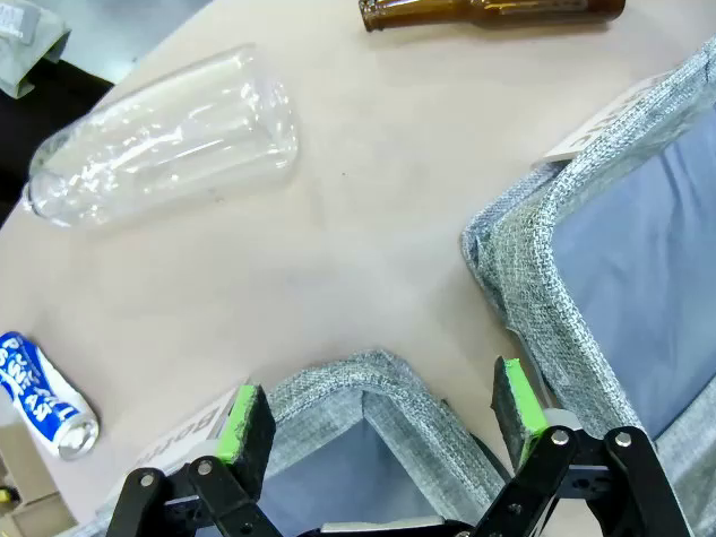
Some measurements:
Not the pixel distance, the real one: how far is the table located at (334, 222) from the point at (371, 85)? 10.1cm
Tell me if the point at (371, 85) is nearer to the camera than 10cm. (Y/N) N
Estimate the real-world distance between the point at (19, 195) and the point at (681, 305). 74.0cm
